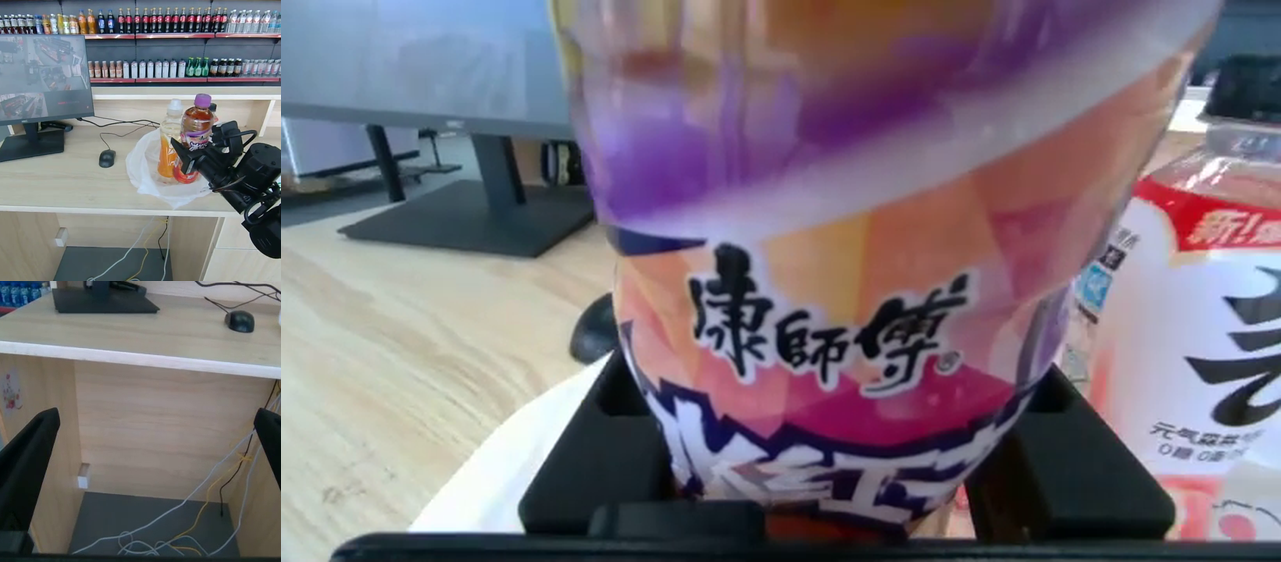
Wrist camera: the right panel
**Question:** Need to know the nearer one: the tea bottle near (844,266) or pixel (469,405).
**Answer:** The tea bottle near (844,266)

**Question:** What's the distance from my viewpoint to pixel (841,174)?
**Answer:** 0.047 m

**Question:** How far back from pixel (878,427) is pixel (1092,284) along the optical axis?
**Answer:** 0.092 m

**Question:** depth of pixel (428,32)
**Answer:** 0.490 m

